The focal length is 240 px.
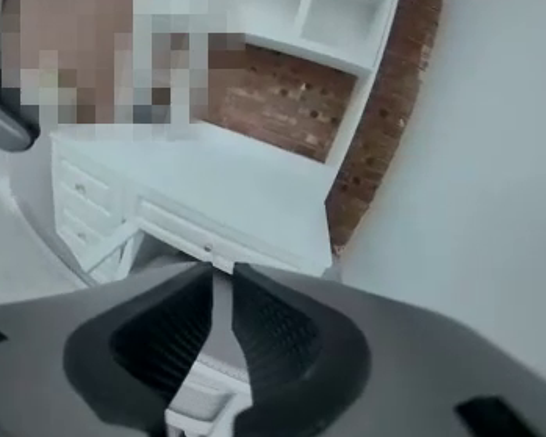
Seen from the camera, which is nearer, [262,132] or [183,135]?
[183,135]

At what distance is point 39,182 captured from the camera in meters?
1.063

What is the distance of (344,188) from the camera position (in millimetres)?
1223

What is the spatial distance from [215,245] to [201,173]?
273 mm

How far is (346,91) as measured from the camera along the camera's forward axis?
98.4cm

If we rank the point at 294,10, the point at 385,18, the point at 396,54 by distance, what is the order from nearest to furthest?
the point at 385,18 < the point at 294,10 < the point at 396,54

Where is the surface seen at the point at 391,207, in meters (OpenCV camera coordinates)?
(0.514, -0.029, 1.011)

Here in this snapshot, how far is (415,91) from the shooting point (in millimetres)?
950

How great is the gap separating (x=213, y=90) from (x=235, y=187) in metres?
0.621

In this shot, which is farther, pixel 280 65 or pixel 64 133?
pixel 280 65

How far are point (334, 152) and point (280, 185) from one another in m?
0.288

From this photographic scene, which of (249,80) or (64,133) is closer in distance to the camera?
(64,133)

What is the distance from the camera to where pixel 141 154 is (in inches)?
28.65

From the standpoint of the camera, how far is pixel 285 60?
0.937m

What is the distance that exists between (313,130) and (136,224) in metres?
0.882

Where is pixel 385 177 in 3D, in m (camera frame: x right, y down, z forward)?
(0.564, -0.178, 1.142)

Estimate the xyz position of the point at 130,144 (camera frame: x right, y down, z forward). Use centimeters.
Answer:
(-53.5, -25.6, 74.9)

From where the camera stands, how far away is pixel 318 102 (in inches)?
40.34

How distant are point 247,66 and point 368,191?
0.886 m

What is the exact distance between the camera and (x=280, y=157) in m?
1.061

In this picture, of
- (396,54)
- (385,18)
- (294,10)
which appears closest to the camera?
(385,18)

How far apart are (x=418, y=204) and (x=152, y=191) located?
2.909 feet

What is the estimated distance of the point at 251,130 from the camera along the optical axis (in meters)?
1.125
